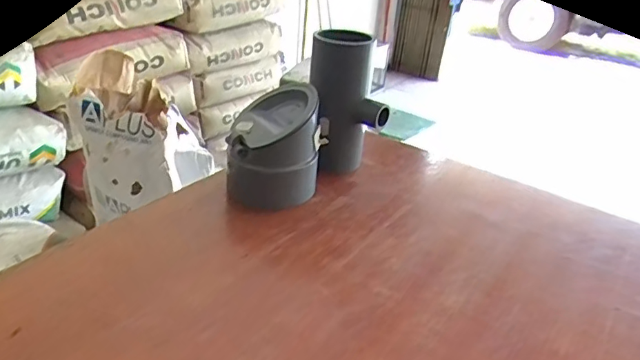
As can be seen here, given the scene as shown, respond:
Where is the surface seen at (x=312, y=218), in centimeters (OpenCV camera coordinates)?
(-0.8, 3.8, 50.7)

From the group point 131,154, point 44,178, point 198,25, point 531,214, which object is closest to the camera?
point 531,214

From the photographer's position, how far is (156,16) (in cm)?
123.4

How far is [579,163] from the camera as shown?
0.514 m

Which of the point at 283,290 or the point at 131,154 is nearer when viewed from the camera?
the point at 283,290

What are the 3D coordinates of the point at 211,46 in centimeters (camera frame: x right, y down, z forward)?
(-30.2, -37.1, 143.2)

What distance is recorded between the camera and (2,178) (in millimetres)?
1016

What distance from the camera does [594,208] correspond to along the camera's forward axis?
0.569 meters

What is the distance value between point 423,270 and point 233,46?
1192 millimetres

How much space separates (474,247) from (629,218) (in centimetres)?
20.1

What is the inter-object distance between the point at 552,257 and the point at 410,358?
0.202 metres

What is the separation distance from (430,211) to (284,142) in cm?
17.0

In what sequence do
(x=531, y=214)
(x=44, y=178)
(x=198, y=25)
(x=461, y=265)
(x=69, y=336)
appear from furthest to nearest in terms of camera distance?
1. (x=198, y=25)
2. (x=44, y=178)
3. (x=531, y=214)
4. (x=461, y=265)
5. (x=69, y=336)

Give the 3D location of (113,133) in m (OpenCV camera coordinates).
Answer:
(-0.327, -0.074, 0.816)

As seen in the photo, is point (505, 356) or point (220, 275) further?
point (220, 275)

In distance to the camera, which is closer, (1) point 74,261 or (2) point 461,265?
(1) point 74,261

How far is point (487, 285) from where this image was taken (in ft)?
1.451

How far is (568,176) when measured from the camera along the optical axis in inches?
21.80

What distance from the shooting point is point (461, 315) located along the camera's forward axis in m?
0.405

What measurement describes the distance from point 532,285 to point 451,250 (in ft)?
0.255

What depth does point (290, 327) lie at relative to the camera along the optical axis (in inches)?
14.91

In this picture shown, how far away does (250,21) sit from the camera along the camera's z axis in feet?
4.970

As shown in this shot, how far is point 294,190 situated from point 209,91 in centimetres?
102.5
